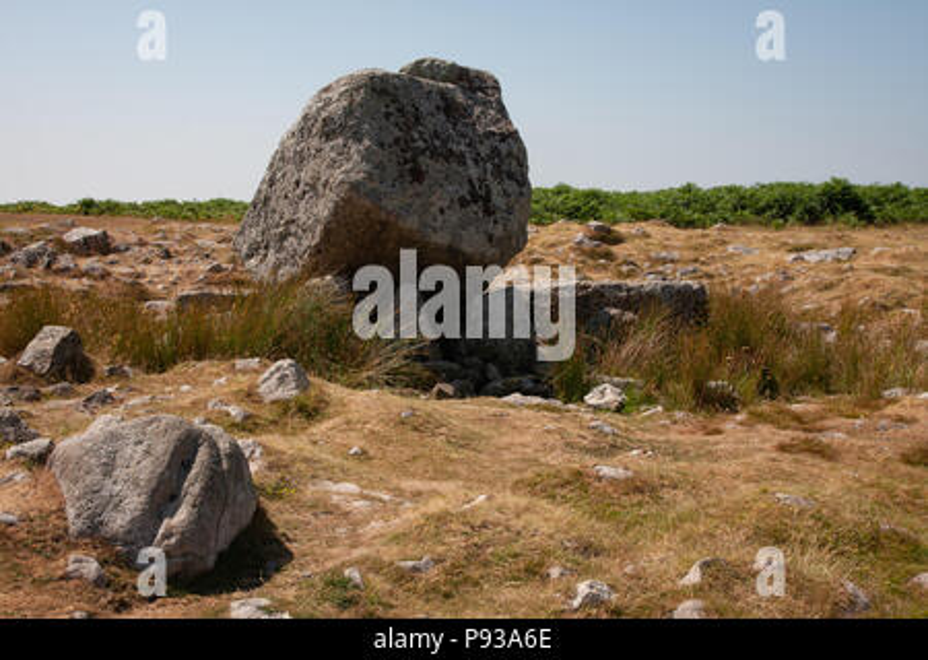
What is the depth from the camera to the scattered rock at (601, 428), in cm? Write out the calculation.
Edge pixels: (588, 423), (618, 433)
True span across the view ~ 19.2 cm
Span in pixels = sqrt((618 - 588)**2 + (433 - 423)**2) = 32 px
Focal length ~ 900 px
Distance = focal length * true span / span in pixels = 900 * 19.2 / 32 = 540.0 cm
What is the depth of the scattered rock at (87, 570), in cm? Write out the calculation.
Edge pixels: (65, 566), (105, 578)
True span across the view ~ 13.9 cm
Span in pixels = sqrt((105 - 65)**2 + (578 - 566)**2) = 42 px
Distance = focal length * true span / span in pixels = 900 * 13.9 / 42 = 297.9 cm
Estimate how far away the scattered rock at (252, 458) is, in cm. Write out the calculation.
Edge pixels: (242, 438), (257, 473)
True span across the view ~ 17.7 cm
Span in pixels = sqrt((257 - 242)**2 + (473 - 438)**2) = 38 px
Distance = focal length * true span / span in pixels = 900 * 17.7 / 38 = 419.2 cm
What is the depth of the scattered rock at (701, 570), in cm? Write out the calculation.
Edge pixels: (683, 585), (719, 557)
True span across the view ~ 15.9 cm
Span in pixels = sqrt((719 - 683)**2 + (585 - 557)**2) = 46 px
Distance = focal length * true span / span in pixels = 900 * 15.9 / 46 = 311.1 cm
